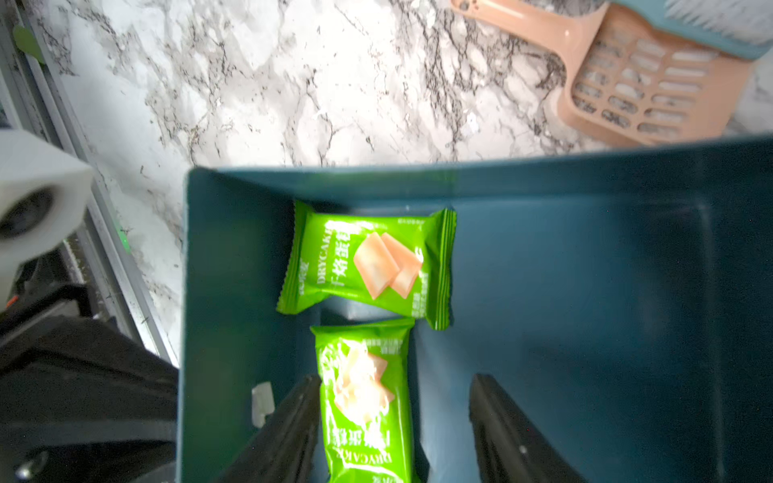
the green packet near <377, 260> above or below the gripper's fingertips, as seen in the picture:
above
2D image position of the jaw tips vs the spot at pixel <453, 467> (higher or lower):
higher
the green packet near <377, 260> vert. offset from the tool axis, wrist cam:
23 mm up
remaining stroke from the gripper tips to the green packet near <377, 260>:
46 mm
